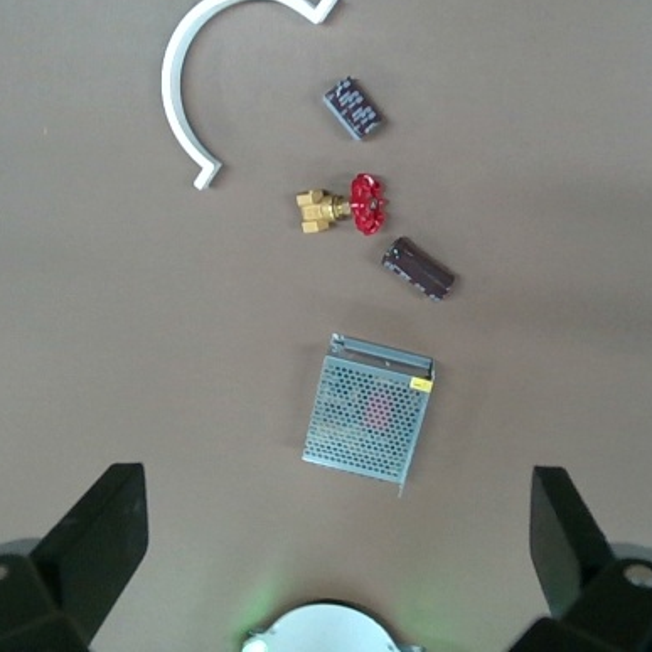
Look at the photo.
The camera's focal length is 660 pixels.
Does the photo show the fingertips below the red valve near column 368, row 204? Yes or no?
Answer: yes
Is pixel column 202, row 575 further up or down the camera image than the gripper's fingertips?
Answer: down
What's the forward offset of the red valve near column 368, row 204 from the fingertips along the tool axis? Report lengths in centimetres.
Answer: 38.7 centimetres
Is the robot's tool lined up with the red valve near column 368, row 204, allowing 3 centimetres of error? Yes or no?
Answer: no
